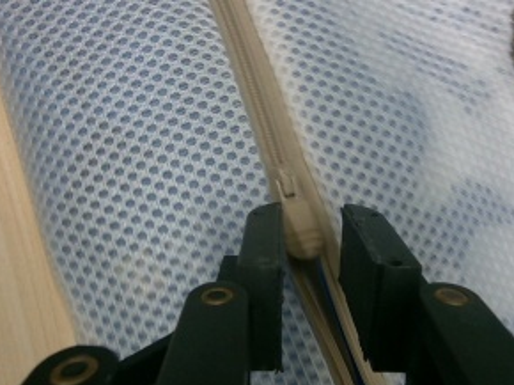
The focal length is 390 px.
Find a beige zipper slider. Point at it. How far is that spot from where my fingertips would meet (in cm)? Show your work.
Where the fingertips would meet: pixel (309, 235), depth ≈ 11.2 cm
Beige zipper slider: pixel (303, 238), depth ≈ 9.9 cm
Forward = object depth - fingertip depth = 9.9 - 11.2 = -1.3 cm
Right of the fingertips ≈ -0.3 cm
Down from the fingertips ≈ 0.0 cm
Distance = √(forward² + right² + down²) = √((-1.3)² + (-0.3)² + 0.0²) = 1.3 cm
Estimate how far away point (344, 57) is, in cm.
12.2
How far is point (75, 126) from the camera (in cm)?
10.8
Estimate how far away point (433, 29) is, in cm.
14.0
